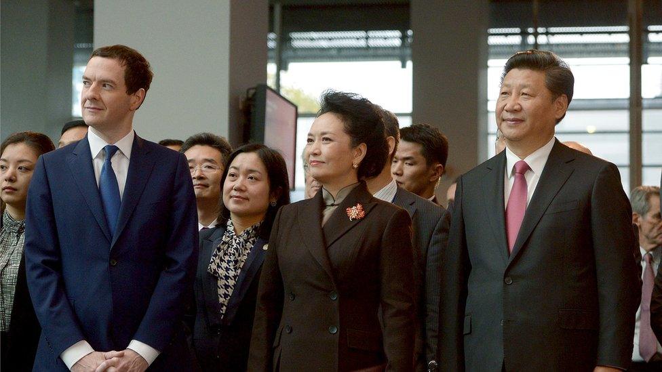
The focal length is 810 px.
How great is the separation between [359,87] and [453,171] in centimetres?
224

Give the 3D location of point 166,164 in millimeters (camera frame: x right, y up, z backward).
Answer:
(-542, 69, -2676)

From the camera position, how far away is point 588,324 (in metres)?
2.36

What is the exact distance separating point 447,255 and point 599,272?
1.60 feet

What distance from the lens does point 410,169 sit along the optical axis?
12.6 ft

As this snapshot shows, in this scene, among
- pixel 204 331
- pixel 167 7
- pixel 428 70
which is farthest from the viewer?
pixel 428 70

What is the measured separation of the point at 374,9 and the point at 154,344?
396 inches

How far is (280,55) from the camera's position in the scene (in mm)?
11852

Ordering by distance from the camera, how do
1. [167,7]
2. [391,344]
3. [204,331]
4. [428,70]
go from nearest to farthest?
[391,344] < [204,331] < [167,7] < [428,70]

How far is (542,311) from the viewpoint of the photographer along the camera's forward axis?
7.79ft

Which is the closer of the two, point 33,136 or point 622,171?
point 33,136

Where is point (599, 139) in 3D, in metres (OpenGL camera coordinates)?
(3.62, 0.62, -10.94)

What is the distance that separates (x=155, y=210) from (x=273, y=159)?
2.64 ft

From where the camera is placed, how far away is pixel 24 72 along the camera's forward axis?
11.3 m

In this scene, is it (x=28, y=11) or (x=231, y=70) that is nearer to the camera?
(x=231, y=70)

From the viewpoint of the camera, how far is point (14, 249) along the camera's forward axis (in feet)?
10.5

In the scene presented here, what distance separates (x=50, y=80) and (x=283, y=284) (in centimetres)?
963

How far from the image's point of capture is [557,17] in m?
11.4

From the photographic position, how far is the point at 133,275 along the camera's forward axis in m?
2.53

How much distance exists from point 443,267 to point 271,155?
38.6 inches

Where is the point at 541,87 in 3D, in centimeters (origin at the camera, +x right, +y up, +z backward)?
(67, 32, -258)

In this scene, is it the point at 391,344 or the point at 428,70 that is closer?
the point at 391,344

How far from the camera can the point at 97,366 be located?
2383mm
